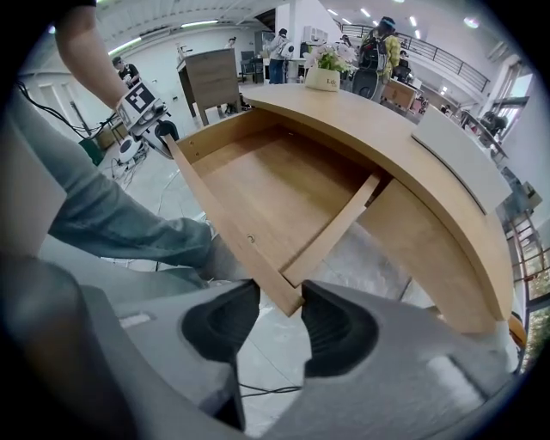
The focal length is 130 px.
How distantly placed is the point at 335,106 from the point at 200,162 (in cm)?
34.5

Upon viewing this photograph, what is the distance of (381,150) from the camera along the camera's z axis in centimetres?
12.9

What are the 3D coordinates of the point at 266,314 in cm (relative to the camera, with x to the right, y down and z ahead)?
(-3.9, 36.1, 40.4)

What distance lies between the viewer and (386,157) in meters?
0.12

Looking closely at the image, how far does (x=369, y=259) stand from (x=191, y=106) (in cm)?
260.4

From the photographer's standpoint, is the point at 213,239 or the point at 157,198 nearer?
the point at 213,239

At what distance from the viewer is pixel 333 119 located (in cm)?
17.0

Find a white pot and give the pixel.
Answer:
(325, 79)

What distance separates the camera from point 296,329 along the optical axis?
14.84 inches

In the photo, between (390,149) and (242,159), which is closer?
(390,149)

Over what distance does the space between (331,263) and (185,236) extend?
0.56m

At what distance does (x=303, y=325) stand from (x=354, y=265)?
0.32 metres

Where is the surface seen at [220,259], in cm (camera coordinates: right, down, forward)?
(-23.9, 18.2, 50.5)

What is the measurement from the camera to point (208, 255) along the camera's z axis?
50.9cm

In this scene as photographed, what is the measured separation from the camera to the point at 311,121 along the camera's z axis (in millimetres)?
176

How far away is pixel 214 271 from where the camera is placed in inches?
18.78

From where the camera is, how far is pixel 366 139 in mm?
140

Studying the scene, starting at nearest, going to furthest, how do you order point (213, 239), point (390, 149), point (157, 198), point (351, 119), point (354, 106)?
1. point (390, 149)
2. point (351, 119)
3. point (354, 106)
4. point (213, 239)
5. point (157, 198)
